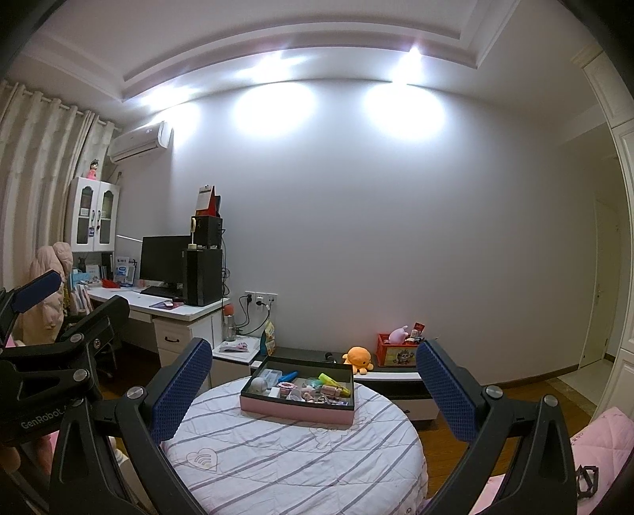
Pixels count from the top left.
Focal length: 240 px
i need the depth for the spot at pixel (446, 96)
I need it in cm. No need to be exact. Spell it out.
one hundred forty-four centimetres
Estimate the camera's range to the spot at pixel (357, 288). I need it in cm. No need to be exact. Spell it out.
one hundred sixty-four centimetres
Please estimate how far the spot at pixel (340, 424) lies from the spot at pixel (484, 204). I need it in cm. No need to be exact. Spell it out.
one hundred eighty-one centimetres
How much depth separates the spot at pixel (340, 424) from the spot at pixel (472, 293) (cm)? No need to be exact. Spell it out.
one hundred four centimetres
